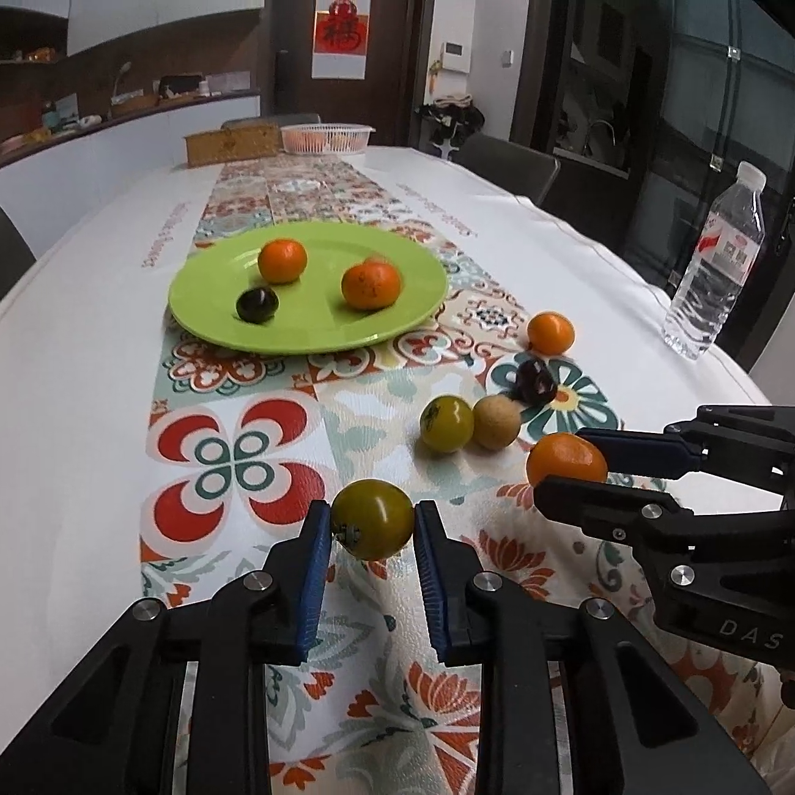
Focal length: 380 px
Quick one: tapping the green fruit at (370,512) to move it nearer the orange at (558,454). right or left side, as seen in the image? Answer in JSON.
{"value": "left"}

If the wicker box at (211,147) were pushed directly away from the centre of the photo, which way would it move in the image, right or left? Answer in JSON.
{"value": "left"}

